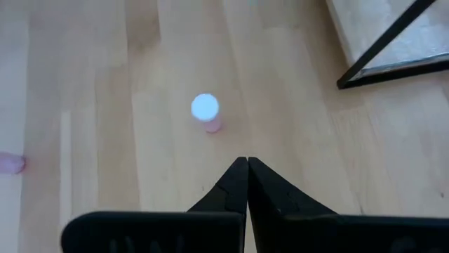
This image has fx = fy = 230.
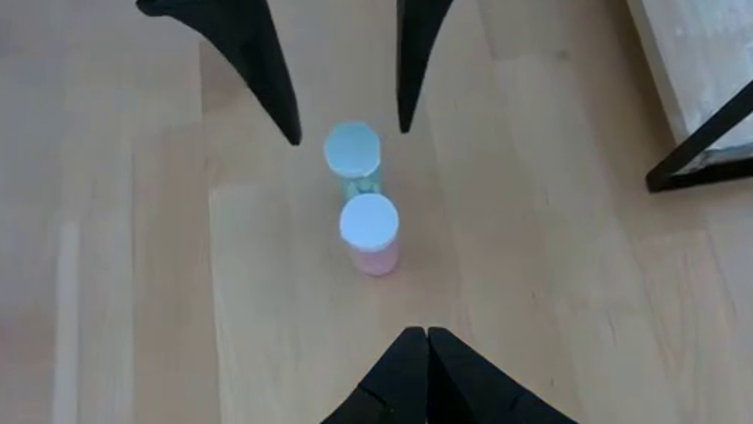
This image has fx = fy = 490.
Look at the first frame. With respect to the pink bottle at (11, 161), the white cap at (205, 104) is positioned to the right in the frame.
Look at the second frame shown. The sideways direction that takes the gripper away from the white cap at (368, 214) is right.
